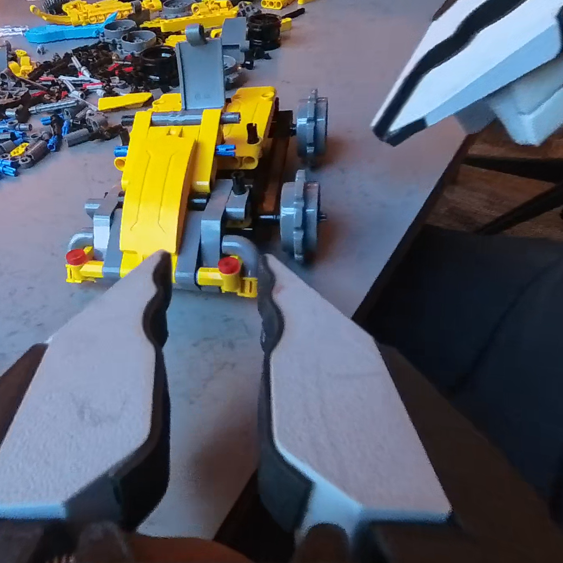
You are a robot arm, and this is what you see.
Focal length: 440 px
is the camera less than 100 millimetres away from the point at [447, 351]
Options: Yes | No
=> No
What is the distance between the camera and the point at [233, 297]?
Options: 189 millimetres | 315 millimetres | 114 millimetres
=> 189 millimetres
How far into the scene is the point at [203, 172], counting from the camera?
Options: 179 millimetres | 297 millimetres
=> 179 millimetres
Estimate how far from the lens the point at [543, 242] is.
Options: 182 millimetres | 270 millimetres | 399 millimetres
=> 399 millimetres
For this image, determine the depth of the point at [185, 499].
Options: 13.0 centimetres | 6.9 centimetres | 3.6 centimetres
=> 13.0 centimetres
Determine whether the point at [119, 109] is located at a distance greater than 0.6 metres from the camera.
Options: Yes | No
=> No
